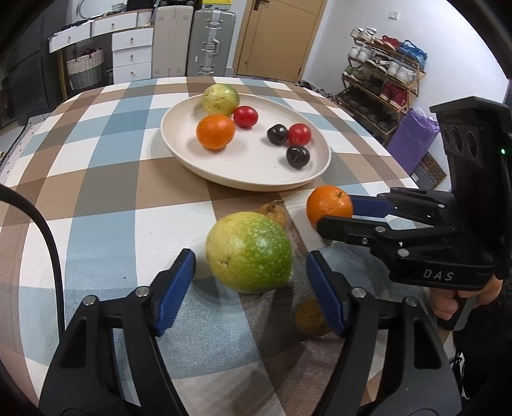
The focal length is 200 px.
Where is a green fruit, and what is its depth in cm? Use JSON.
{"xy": [248, 247], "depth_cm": 9.3}
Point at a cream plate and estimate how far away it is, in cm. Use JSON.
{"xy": [251, 164], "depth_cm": 20.2}
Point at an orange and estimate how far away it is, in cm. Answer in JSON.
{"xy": [216, 129], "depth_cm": 18.0}
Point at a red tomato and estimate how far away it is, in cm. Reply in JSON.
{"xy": [244, 116], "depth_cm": 23.0}
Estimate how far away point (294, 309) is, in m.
0.119
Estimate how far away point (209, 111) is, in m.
0.231
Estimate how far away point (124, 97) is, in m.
0.272
